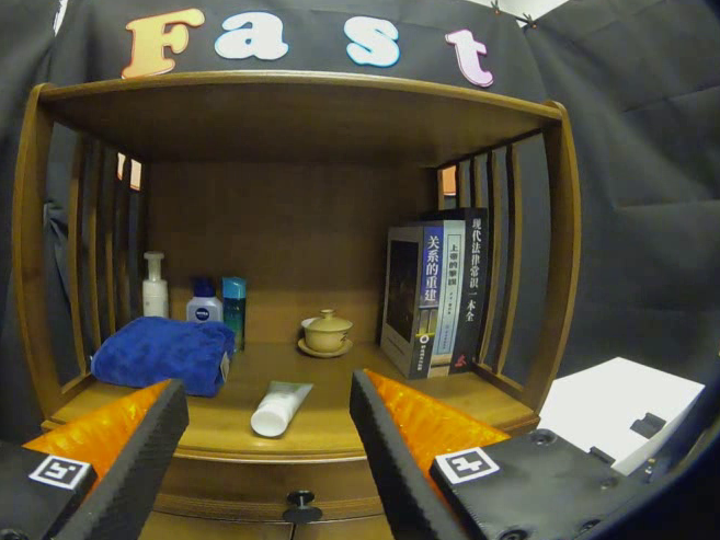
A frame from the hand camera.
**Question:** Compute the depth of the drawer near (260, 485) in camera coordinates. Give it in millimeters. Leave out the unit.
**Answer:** 311

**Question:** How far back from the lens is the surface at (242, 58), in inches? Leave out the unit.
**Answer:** 39.4

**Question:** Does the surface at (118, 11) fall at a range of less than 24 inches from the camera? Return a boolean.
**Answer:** false

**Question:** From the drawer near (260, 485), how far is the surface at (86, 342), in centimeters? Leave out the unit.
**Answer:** 30.2

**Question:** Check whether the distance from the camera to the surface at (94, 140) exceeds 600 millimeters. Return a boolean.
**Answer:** false

